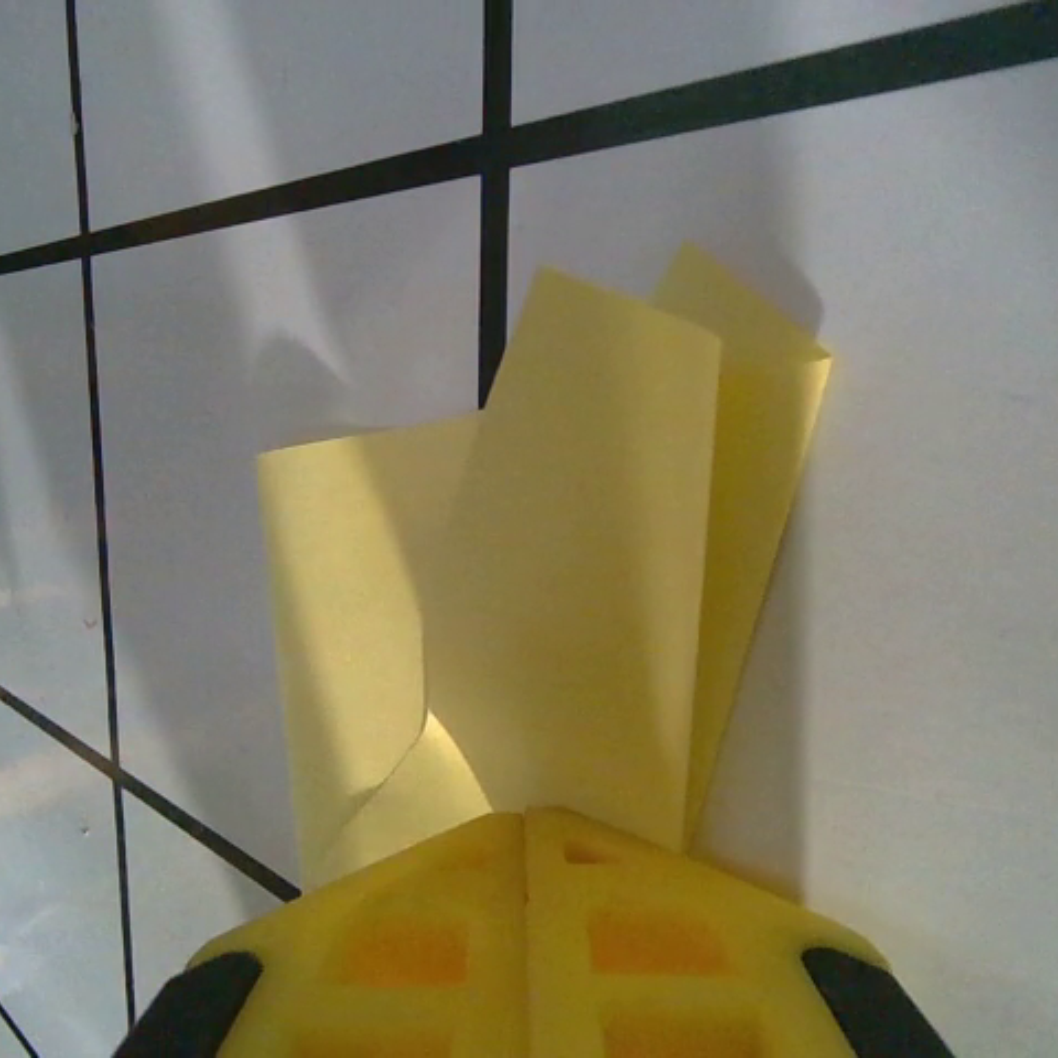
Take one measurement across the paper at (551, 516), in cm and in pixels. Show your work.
Real size ≈ 5.1 cm
Opposite edges: (528, 298), (584, 811)
Size in the image = sqrt((584 - 528)^2 + (811 - 298)^2) = 516 px
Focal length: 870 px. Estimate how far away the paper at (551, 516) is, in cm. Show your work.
Distance from the camera = focal length * real size / size in the image = 870 * 5.1 / 516 = 8.6 cm
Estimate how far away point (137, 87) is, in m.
0.135
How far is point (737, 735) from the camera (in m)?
0.077
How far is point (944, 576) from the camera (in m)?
0.064
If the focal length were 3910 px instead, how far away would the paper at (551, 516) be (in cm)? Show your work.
Distance from the camera = focal length * real size / size in the image = 3910 * 5.1 / 516 = 38.6 cm
